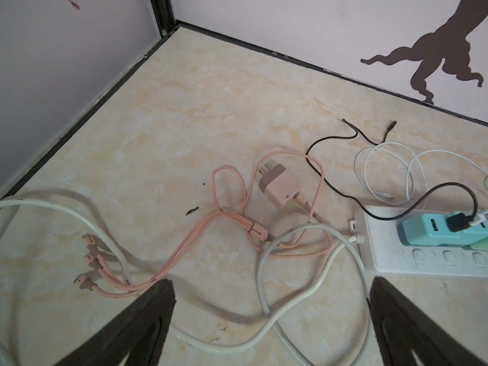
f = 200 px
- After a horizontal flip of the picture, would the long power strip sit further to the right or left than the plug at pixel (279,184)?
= left
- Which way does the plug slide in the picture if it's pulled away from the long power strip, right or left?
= left
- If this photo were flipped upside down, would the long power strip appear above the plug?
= yes
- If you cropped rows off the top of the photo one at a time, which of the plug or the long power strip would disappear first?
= the plug
